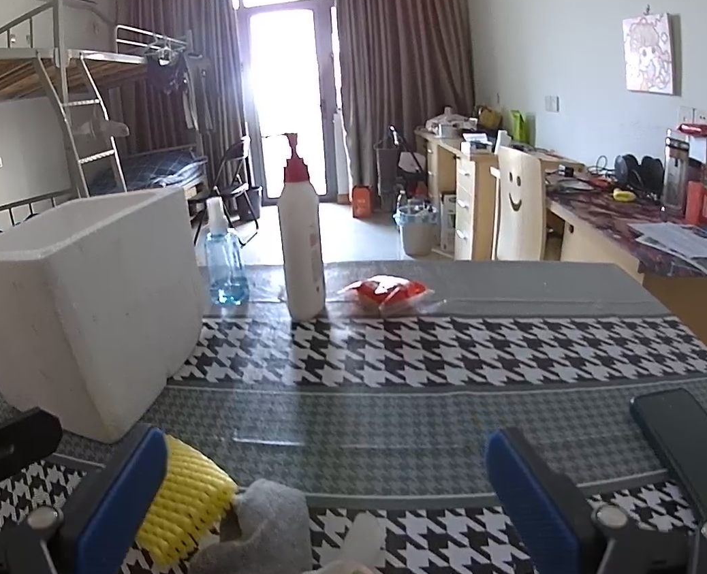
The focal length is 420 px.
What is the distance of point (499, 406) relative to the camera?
309 millimetres

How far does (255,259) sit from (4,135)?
6.835ft

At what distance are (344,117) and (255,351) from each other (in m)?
3.54

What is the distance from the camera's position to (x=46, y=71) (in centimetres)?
145.7

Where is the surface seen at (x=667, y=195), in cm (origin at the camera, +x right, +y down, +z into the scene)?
(89.6, -27.6, 92.1)

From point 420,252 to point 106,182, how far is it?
2439mm

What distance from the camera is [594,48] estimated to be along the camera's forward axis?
1.40 metres

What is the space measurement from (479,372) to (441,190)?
243.8 centimetres

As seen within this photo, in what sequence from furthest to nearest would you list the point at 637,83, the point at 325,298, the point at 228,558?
the point at 637,83 → the point at 325,298 → the point at 228,558

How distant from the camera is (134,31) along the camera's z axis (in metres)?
2.17

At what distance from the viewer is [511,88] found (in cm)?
250.5

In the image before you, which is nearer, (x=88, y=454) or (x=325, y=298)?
(x=88, y=454)

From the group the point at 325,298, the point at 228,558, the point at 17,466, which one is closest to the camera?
the point at 17,466

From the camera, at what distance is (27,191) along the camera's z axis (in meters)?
2.29

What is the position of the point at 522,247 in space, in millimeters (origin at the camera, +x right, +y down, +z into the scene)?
(504, -122, 1176)

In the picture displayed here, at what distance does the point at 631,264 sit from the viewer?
622mm

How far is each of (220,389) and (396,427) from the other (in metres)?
0.15

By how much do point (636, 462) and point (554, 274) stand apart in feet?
1.14

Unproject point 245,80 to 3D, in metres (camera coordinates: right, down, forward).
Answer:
(-0.963, -1.927, 3.442)

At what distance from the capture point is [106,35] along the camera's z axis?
3.03m

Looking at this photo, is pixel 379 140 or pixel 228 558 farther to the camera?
pixel 379 140

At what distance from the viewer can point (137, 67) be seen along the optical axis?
2.40 meters

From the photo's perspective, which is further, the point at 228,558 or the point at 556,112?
the point at 556,112
